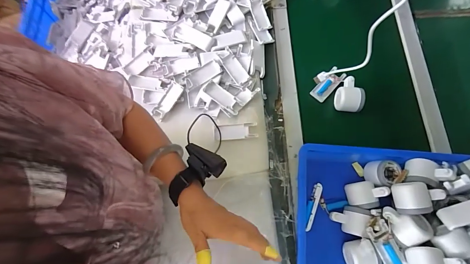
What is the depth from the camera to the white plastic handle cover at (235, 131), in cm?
60.3
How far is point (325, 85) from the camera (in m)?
0.63
